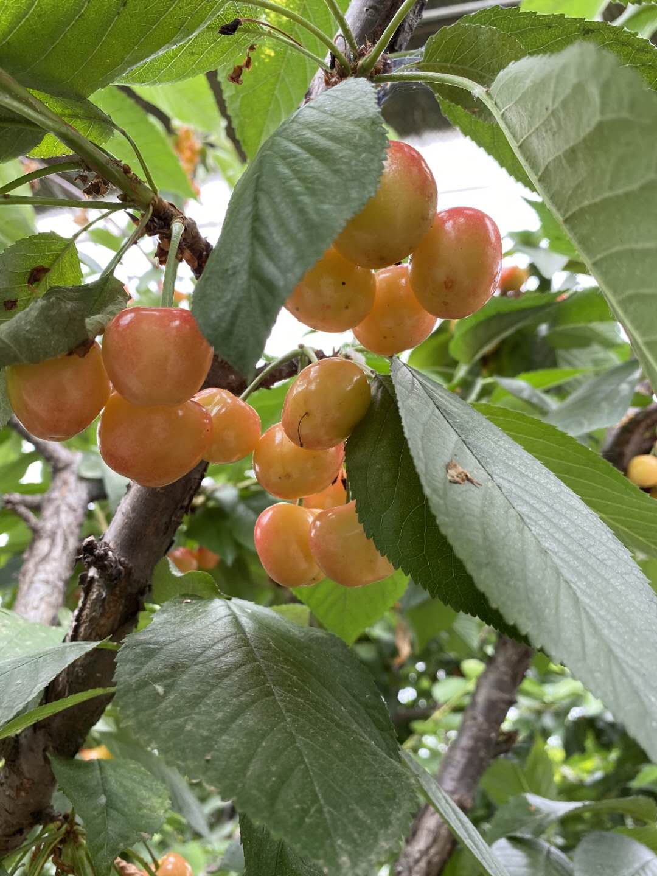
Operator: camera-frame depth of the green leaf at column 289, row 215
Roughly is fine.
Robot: 21 centimeters
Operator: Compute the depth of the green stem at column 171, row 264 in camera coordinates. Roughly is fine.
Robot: 25 centimeters
